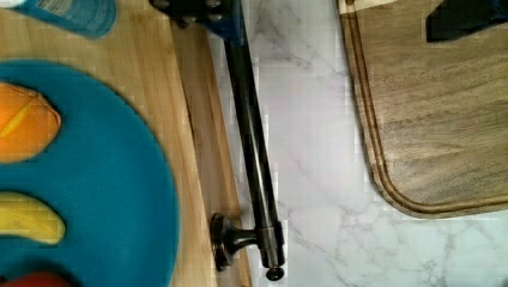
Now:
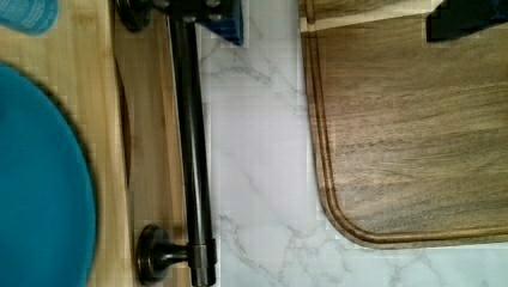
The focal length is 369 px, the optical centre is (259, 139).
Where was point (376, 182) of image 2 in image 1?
[427, 155]
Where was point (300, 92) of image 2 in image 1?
[342, 74]
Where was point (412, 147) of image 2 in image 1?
[459, 118]
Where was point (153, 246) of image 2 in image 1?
[225, 232]
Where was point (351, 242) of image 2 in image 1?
[406, 214]
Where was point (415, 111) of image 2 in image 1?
[459, 83]
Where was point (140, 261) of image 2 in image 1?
[215, 246]
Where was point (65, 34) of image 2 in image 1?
[126, 34]
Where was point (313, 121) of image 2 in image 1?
[359, 101]
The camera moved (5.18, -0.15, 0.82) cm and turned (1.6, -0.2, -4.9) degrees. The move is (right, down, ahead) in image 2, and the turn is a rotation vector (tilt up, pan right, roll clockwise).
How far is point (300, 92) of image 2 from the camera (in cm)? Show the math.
Match in image 1: (342, 74)
Lens distortion: small
Corrected for the turn = (342, 74) rotated by (-1.6, 0.2, 4.9) degrees = (348, 92)
Parallax in x = 348 − 300 = 48 px
Pixels from centre = 348 − 259 = 89 px
Depth = (focal length × move right − pixels from centre × move ahead) ÷ parallax = (369 × 5.18 − 89 × 0.82) ÷ 48 = (1911.42 − 72.98) ÷ 48 = 1838.44 ÷ 48 = 38.3 cm
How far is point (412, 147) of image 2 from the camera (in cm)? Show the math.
Match in image 1: (459, 118)
Lens distortion: small
Corrected for the turn = (459, 118) rotated by (-1.6, 0.2, 4.9) degrees = (461, 146)
Parallax in x = 461 − 412 = 49 px
Pixels from centre = 461 − 259 = 202 px
Depth = (focal length × move right − pixels from centre × move ahead) ÷ parallax = (369 × 5.18 − 202 × 0.82) ÷ 49 = (1911.42 − 165.64) ÷ 49 = 1745.78 ÷ 49 = 35.6 cm
